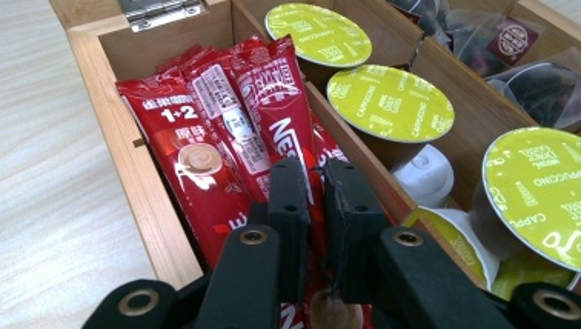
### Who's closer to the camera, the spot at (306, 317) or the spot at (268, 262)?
spot at (268, 262)

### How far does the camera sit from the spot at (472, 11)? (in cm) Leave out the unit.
20.0

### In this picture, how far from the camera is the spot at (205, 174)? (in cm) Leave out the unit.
11.2

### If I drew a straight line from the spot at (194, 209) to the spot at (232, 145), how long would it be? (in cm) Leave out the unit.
3.1

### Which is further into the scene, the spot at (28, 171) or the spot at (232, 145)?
spot at (28, 171)

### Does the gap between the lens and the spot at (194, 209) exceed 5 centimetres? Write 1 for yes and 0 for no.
1

